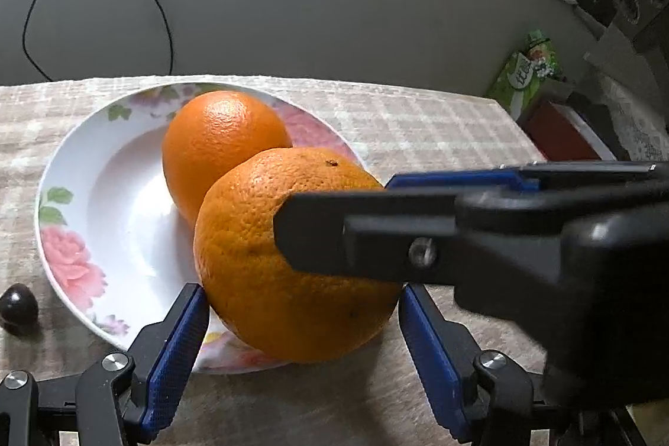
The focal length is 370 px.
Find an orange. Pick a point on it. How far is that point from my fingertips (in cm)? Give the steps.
Where the fingertips would meet: pixel (304, 290), depth ≈ 13.1 cm
Orange: pixel (220, 128), depth ≈ 15.5 cm
Forward = object depth − fingertip depth = 15.5 − 13.1 = 2.4 cm
Right of the fingertips ≈ -3.6 cm
Down from the fingertips ≈ -6.4 cm
Straight-line distance = √(forward² + right² + down²) = √(2.4² + (-3.6)² + (-6.4)²) = 7.7 cm
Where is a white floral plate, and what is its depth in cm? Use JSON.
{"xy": [112, 238], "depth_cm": 16.1}
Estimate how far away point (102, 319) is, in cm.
11.8
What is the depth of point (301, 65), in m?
0.620
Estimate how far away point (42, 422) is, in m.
0.055
